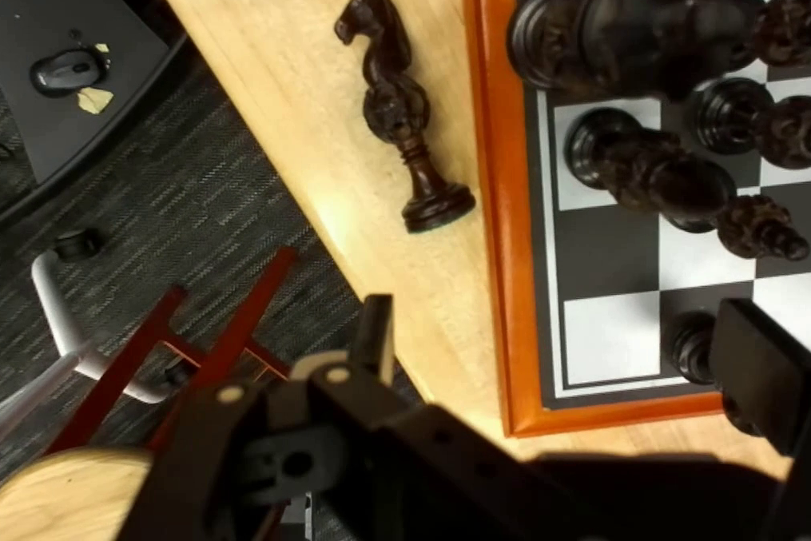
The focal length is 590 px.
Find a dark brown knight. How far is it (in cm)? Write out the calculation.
Location: (400, 109)
Opposite edges: (365, 119), (426, 96)
Size in pixels = √((426 − 365)² + (119 − 96)²) = 65 px
Actual size ≈ 2.4 cm
Depth = focal length × actual size ÷ size in pixels = 590 × 2.4 ÷ 65 = 21.8 cm
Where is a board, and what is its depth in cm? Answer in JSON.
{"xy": [505, 229], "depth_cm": 24.3}
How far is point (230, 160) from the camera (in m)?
1.224
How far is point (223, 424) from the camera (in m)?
0.097
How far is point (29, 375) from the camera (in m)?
1.399
